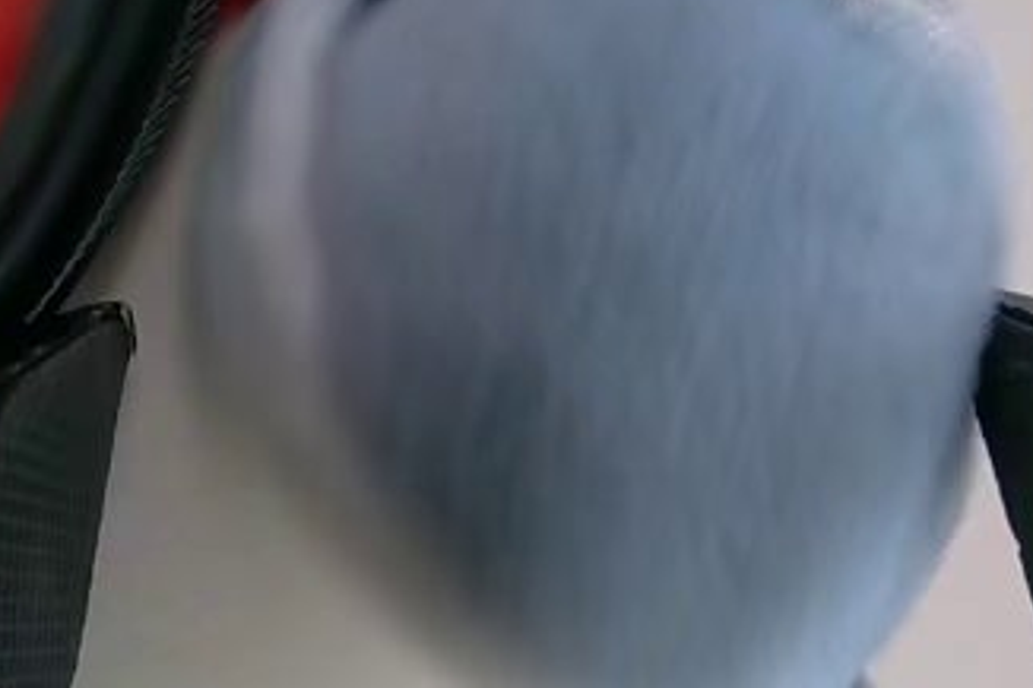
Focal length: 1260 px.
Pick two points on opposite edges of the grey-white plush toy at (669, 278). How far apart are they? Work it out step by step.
Real span ≈ 6.2 cm
Opposite edges: (225, 90), (972, 407)
Span in pixels = √((972 - 225)² + (407 - 90)²) = 811 px
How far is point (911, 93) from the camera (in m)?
0.088
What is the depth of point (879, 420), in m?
0.089
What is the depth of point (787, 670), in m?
0.091
